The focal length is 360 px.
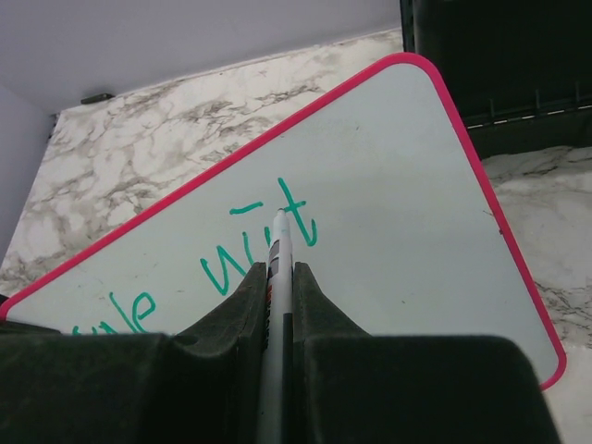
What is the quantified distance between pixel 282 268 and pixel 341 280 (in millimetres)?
124

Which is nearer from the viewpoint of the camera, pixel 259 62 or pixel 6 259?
pixel 259 62

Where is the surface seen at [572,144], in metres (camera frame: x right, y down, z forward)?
(0.270, -0.078, 0.354)

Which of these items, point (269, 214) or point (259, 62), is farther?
point (259, 62)

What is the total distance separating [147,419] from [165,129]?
0.63 meters

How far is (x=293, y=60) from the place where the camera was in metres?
0.55

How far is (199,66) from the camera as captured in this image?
61.8 cm

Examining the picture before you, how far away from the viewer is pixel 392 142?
0.23 meters

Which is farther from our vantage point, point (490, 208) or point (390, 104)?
point (490, 208)

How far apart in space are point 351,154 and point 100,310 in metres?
0.21

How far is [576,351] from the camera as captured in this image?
0.30 meters

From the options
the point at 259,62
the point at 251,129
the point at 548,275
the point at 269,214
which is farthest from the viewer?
the point at 259,62

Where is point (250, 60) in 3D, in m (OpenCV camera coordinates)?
(-0.078, -0.265, 0.586)

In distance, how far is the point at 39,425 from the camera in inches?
1.29

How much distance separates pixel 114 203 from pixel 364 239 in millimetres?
487

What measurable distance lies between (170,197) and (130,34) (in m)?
0.47

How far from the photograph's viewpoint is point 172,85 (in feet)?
2.11

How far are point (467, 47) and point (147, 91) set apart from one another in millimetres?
588

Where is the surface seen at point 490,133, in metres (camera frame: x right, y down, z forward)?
(0.160, -0.075, 0.300)

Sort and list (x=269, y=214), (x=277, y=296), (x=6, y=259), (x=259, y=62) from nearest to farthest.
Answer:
1. (x=277, y=296)
2. (x=269, y=214)
3. (x=259, y=62)
4. (x=6, y=259)

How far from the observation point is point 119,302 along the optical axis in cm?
26.0

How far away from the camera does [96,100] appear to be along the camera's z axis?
2.343ft

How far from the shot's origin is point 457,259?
0.819 feet
